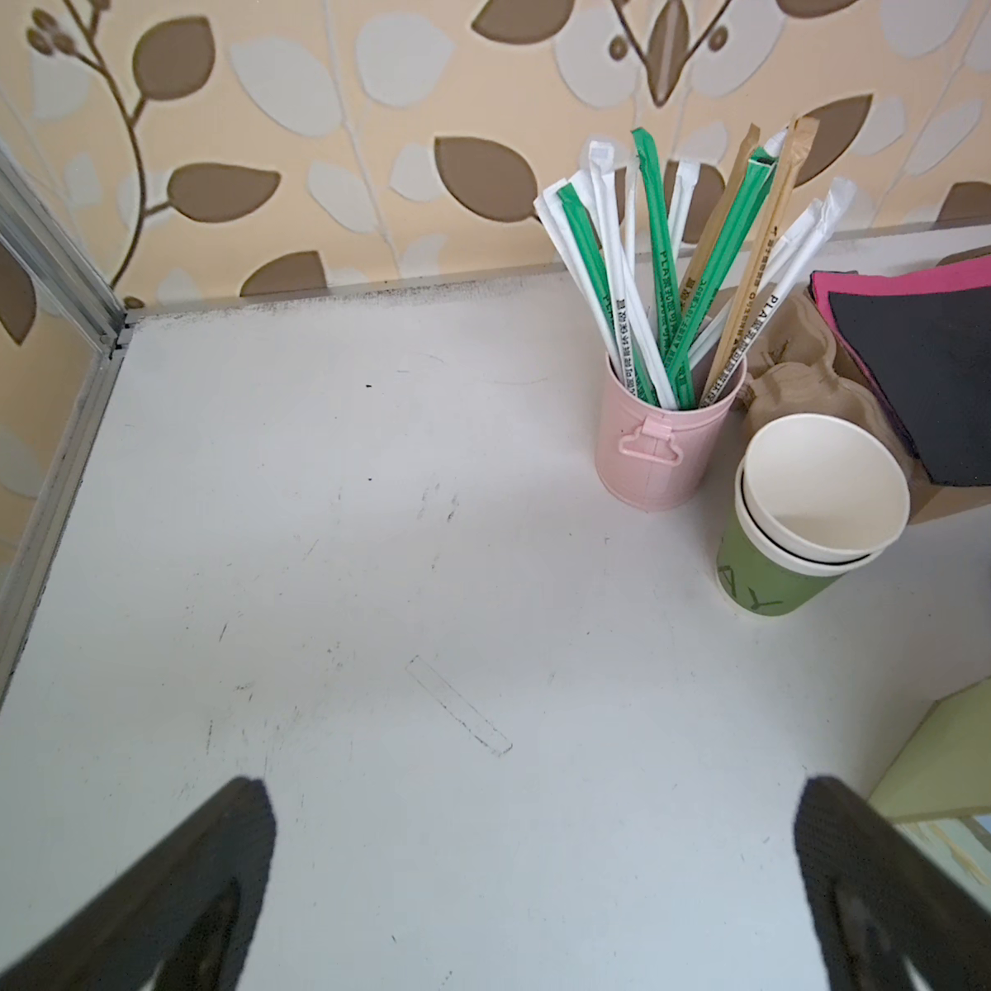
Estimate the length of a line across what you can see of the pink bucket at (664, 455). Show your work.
Actual span ≈ 8.5 cm
Edge pixels: (597, 426), (711, 457)
Apparent span = √((711 - 597)² + (457 - 426)²) = 118 px
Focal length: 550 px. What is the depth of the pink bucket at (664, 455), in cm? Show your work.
Distance from the camera = focal length × actual span / apparent span = 550 × 8.5 / 118 = 39.6 cm
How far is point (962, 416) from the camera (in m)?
0.404
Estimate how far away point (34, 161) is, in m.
0.489
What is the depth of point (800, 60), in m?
0.502
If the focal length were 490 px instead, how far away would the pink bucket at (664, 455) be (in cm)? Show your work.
Distance from the camera = focal length × actual span / apparent span = 490 × 8.5 / 118 = 35.3 cm
